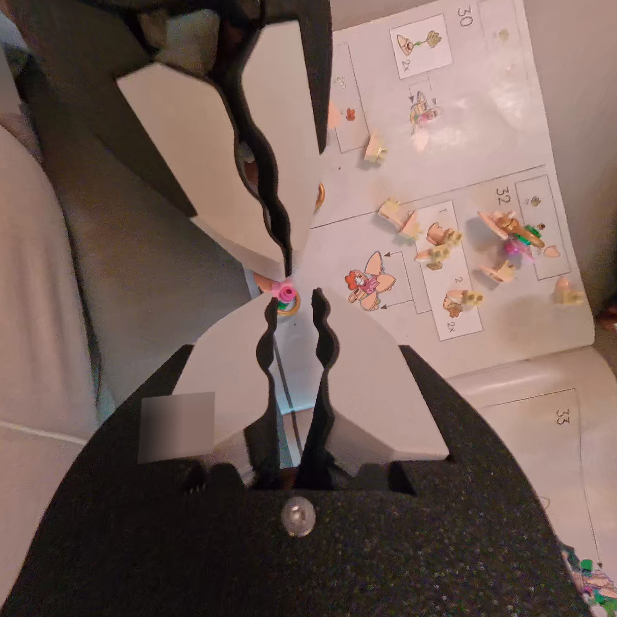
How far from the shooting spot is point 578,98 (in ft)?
0.524

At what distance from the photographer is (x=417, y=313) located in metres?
0.164

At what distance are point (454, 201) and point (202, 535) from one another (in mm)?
179

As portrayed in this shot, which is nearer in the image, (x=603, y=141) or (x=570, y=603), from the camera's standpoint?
(x=570, y=603)

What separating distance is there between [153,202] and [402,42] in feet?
0.531

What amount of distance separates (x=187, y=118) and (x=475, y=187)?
0.147 metres

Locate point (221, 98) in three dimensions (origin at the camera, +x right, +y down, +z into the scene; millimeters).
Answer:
(-28, -67, 94)

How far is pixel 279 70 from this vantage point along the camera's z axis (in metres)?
0.101

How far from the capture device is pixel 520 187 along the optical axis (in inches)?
6.35

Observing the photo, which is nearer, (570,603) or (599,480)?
(570,603)

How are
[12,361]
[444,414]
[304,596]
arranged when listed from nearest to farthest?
[304,596], [444,414], [12,361]

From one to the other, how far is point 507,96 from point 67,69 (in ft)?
0.641

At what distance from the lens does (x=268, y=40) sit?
3.78 inches

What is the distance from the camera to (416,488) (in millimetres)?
56

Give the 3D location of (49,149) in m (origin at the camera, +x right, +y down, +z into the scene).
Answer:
(-0.150, -0.091, 0.166)

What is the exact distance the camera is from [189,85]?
88 millimetres

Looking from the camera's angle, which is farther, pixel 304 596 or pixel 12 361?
pixel 12 361

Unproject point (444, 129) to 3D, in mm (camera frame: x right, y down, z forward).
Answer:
(73, -96, 162)

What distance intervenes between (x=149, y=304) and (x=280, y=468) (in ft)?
0.409

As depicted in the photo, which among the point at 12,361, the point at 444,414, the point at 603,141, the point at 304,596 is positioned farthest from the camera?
the point at 603,141

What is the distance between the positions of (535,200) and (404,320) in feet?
0.310

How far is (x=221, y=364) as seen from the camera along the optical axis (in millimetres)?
85

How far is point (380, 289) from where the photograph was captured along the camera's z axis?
0.164 meters
